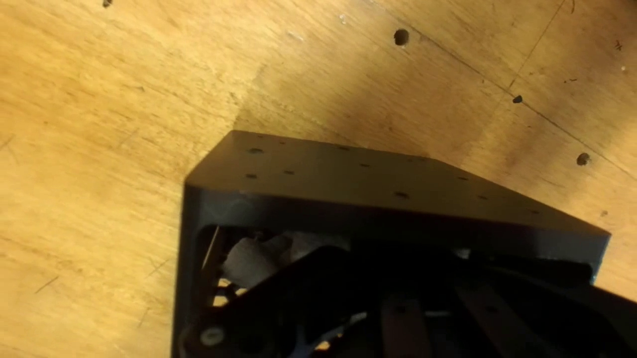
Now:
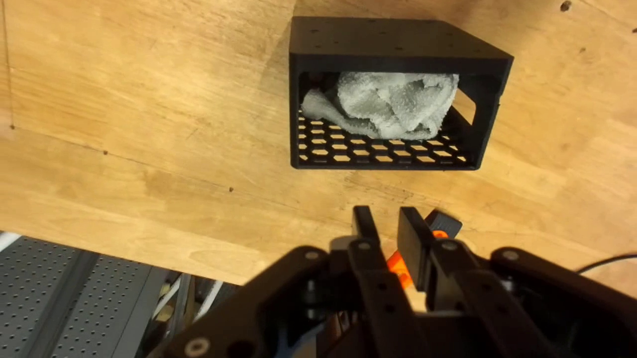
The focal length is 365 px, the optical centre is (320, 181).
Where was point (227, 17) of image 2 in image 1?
[134, 119]
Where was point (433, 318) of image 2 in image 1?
on the gripper
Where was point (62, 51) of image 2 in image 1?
out of view
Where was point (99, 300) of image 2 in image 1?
out of view
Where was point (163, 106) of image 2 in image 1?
[5, 237]
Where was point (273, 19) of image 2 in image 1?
[204, 130]
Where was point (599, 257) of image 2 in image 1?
out of view
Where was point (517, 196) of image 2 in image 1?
out of view
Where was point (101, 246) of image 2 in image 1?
out of view
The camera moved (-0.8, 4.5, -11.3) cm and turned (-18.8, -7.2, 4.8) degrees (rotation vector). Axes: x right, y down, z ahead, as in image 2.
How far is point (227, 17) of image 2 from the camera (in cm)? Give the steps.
In image 1: (134, 119)
Lens distortion: small
Without the rotation = (134, 119) rotated by (18.8, 7.2, -4.8) degrees = (163, 7)
Parallax in x = 163 − 227 = -64 px
Pixels from centre = 163 − 320 = -157 px
Depth = (focal length × move right − pixels from centre × move ahead) ÷ parallax = (365 × (-0.8) − (-157) × (-11.3)) ÷ (-64) = (-292 − 1774.1) ÷ (-64) = -2066.1 ÷ (-64) = 32.3 cm
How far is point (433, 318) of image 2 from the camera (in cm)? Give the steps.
In image 1: it moves with the camera, so can't triangulate
Depth ≈ 9.4 cm
